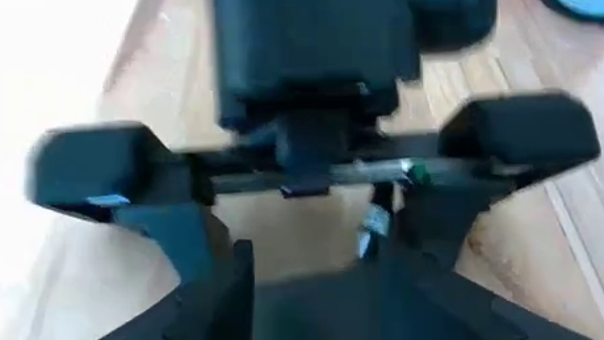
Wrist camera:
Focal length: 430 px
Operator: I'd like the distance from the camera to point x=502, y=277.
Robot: approx. 196 millimetres
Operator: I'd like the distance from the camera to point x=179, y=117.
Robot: approx. 250 millimetres
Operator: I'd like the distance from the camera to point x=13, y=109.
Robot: approx. 244 millimetres
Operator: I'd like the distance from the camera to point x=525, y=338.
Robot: approx. 61 millimetres
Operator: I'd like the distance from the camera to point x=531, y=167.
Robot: approx. 158 millimetres
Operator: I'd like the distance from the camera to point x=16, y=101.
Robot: approx. 248 millimetres
